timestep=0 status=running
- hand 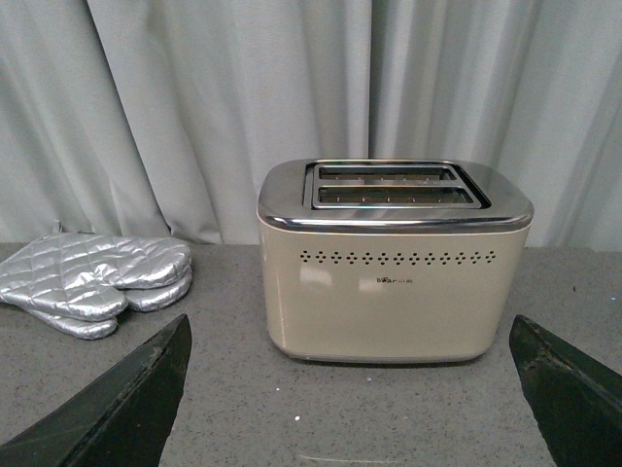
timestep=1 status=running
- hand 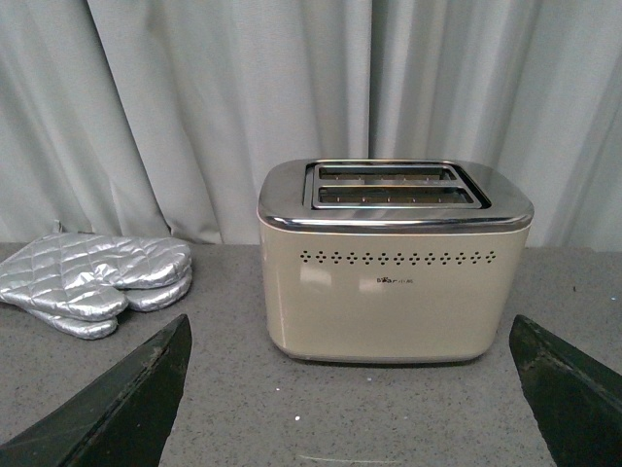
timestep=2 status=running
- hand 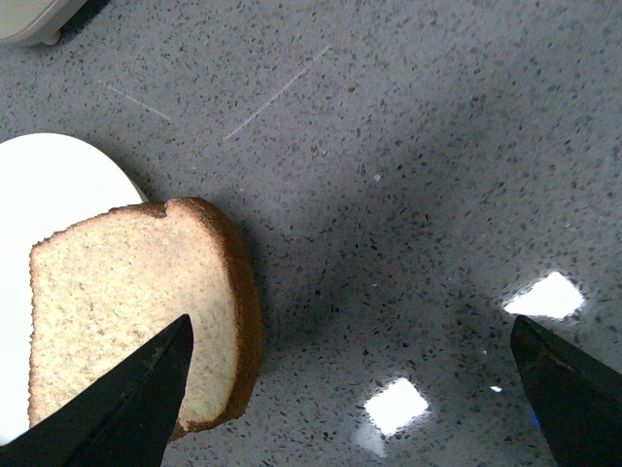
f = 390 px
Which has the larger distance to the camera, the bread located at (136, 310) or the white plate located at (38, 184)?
white plate

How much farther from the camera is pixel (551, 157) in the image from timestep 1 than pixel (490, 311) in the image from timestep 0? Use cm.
19

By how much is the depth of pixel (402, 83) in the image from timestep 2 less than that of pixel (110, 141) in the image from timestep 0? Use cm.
35

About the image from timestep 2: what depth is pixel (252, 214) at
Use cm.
18

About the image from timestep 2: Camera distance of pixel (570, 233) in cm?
14

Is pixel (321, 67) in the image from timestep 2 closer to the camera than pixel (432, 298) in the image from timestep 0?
Yes.

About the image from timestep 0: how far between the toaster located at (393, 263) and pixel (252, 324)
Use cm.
21

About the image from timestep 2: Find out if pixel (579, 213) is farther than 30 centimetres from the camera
No.

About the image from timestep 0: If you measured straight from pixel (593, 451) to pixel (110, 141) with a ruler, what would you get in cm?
58

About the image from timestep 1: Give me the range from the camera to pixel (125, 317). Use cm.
48

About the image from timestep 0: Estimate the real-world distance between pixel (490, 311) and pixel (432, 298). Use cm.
6

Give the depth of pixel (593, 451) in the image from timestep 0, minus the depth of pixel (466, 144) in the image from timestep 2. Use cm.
-8

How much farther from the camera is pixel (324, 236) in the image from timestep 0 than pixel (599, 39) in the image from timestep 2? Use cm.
18

